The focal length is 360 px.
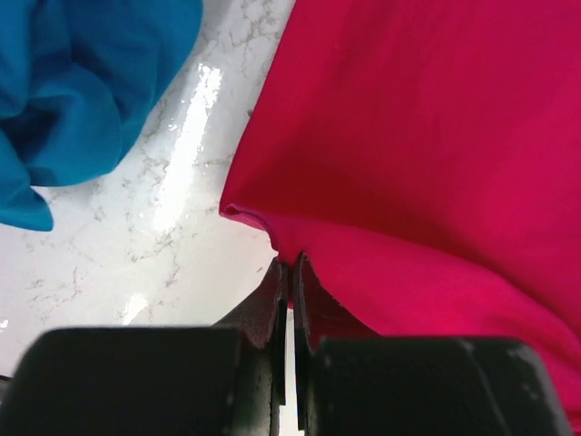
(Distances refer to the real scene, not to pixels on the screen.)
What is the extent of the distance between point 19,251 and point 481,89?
0.342m

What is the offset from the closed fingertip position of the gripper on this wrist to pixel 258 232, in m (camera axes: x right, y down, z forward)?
(-0.026, -0.009, 0.113)

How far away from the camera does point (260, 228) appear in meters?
0.256

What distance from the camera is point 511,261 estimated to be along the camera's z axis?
277 millimetres

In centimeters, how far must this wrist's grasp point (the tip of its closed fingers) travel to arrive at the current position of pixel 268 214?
10.1

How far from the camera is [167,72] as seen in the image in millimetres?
195

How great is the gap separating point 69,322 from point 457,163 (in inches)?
12.64

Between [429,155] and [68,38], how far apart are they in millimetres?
213

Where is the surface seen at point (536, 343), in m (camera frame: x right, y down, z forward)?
(0.208, 0.107, 0.303)

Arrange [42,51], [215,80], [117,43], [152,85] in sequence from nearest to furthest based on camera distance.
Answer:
[42,51]
[117,43]
[152,85]
[215,80]

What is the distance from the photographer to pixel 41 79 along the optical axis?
0.124 meters

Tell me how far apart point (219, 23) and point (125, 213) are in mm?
141

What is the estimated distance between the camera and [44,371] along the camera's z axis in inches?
1.23

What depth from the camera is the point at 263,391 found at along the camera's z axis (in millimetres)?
55

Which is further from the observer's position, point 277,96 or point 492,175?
point 492,175

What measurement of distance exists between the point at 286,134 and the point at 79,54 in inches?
4.89

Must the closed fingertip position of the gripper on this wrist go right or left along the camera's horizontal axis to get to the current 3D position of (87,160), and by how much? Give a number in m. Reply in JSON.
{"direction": "left", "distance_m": 0.097}

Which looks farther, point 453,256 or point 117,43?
point 453,256

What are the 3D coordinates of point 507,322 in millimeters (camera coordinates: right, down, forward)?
(177, 87, 294)

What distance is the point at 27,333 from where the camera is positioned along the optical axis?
0.284 meters

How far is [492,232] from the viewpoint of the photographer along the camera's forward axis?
0.269 meters

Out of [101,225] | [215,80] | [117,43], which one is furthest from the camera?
[101,225]

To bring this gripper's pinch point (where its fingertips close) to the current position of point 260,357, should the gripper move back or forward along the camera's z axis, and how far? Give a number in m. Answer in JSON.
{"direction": "back", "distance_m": 0.108}

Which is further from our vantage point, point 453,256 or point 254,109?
point 453,256

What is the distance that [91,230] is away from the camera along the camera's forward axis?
254 mm

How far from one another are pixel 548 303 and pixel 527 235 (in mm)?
67

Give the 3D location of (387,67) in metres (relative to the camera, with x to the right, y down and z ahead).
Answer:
(0.058, -0.095, 0.223)
